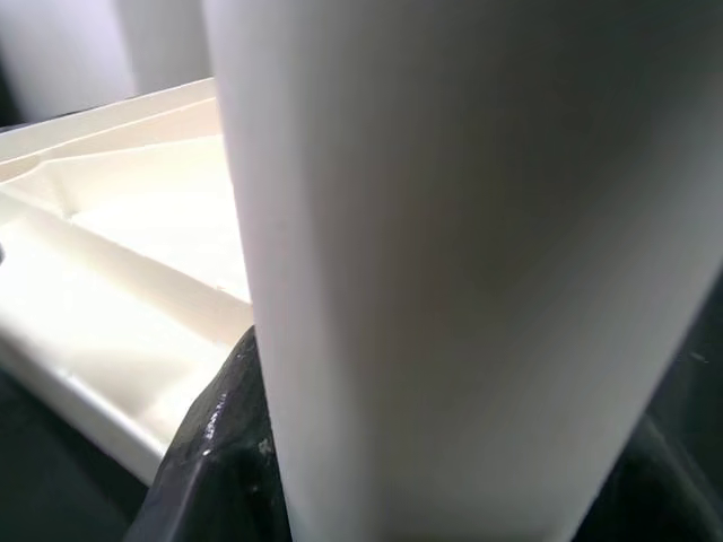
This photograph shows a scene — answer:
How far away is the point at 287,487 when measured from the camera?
62 mm

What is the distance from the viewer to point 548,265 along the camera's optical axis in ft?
0.17

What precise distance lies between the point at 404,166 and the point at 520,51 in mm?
15

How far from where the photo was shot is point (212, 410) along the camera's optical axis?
0.206ft

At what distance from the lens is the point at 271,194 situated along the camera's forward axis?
0.06 m

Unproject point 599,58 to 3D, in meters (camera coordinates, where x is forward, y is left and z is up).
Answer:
(0.041, -0.021, 0.019)

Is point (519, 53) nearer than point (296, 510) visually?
Yes

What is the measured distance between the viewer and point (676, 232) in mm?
51

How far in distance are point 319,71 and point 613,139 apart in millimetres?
30

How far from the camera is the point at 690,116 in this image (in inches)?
1.74

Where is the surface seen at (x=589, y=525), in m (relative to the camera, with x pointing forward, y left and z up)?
(0.062, -0.031, -0.035)

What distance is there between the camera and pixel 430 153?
0.05 metres

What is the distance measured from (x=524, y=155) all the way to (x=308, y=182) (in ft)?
0.07

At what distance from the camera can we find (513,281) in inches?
2.01

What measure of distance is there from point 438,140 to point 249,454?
44mm

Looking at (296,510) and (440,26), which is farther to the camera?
(296,510)

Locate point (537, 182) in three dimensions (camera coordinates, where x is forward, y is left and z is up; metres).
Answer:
(0.047, -0.018, 0.009)

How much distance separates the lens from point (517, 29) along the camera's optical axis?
0.04 metres

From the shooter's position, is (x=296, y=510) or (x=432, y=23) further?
(x=296, y=510)

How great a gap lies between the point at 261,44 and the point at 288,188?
0.59 inches
